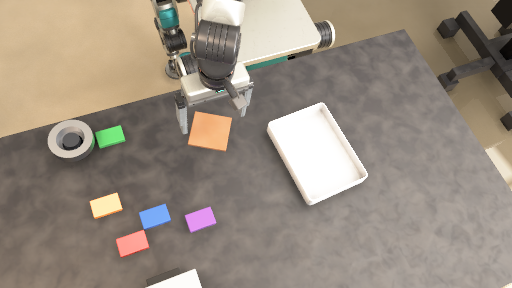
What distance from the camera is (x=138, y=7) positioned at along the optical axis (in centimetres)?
216.9

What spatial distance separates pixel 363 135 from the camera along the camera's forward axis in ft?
3.73

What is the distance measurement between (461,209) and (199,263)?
0.64 metres

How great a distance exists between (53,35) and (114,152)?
50.20 inches

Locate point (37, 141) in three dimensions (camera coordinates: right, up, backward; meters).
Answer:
(-0.499, 0.006, -1.023)

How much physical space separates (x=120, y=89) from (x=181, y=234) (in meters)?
1.16

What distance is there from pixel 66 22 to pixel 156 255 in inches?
60.67

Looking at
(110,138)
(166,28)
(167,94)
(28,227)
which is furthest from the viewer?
(166,28)

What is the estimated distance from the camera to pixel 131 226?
37.95 inches

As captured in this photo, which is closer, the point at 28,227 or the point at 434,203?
the point at 28,227

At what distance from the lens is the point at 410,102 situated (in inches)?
47.25

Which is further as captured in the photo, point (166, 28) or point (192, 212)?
point (166, 28)

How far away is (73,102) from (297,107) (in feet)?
3.81

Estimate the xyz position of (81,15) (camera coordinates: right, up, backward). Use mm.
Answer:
(-821, 605, -2106)

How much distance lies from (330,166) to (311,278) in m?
0.27

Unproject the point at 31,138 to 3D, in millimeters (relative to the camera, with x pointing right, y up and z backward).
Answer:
(-514, 13, -1024)

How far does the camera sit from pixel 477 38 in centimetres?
219.3

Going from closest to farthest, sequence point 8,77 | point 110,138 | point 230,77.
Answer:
point 230,77
point 110,138
point 8,77

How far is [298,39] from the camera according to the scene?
55.91 inches

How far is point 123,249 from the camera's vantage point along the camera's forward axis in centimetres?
92.9

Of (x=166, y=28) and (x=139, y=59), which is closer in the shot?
(x=166, y=28)

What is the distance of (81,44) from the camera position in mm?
2035

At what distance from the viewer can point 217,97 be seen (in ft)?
2.93
